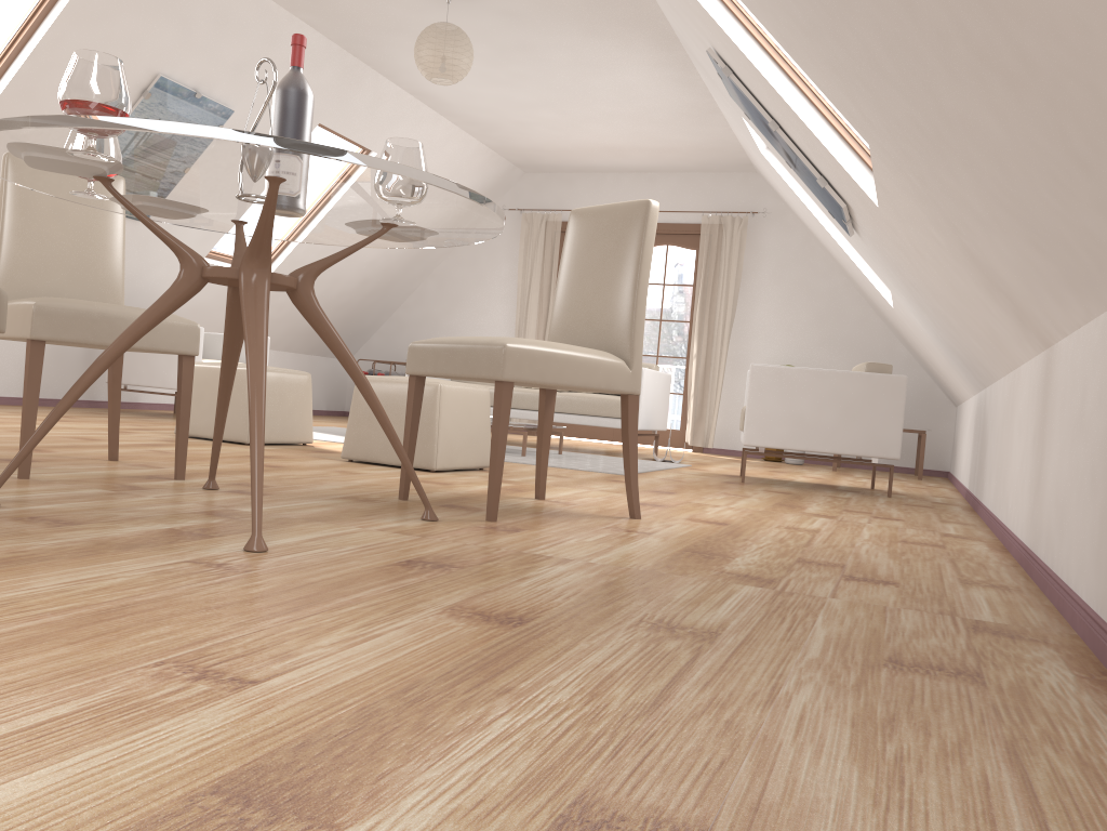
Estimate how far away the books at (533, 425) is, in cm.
596.7
